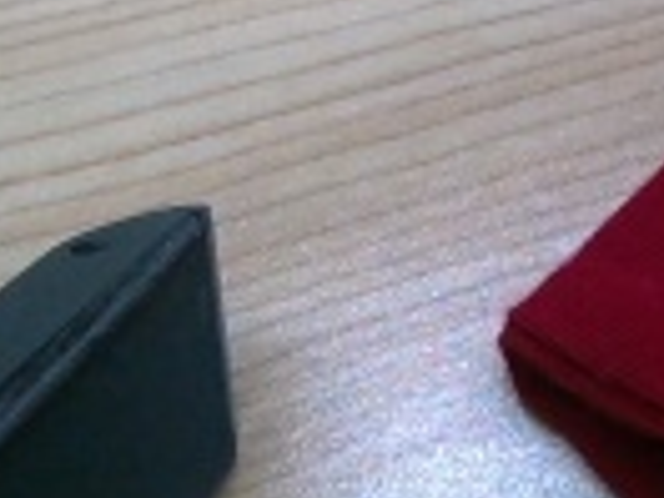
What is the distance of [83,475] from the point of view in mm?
74

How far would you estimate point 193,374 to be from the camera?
0.286ft

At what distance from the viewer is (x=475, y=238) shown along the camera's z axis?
0.110 m

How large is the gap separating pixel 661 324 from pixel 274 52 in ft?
0.187

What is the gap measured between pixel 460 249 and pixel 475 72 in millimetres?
21

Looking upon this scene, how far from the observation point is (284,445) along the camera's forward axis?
0.343 feet

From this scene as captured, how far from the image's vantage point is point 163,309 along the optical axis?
82mm

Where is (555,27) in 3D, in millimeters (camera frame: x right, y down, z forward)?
(25, -25, 119)

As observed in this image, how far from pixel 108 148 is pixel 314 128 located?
0.070ft

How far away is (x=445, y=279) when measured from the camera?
0.356 ft

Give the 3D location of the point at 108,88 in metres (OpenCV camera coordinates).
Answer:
(-0.023, -0.018, 0.127)

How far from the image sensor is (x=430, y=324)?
0.107 meters

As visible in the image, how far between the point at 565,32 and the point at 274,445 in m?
0.053

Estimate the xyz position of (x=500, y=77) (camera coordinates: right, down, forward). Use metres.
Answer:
(0.018, -0.019, 0.118)

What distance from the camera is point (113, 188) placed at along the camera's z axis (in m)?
0.121

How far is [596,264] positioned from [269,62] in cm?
4.9

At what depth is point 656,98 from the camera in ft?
0.370
